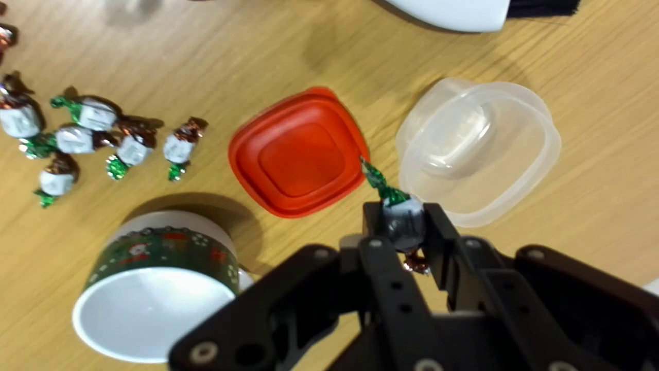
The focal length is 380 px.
(1) How far is the surface at (259, 115) from where the picture was taken in mm?
Solution: about 312 mm
(2) From this vantage point, how far off is the surface at (439, 176) in mm?
Solution: about 385 mm
(3) Please tell me the depth of the surface at (521, 239) as seen from the camera. Answer in mm.
Solution: about 492 mm
(4) How far does the surface at (452, 25) sit from the surface at (213, 22) in mm?
Solution: about 176 mm
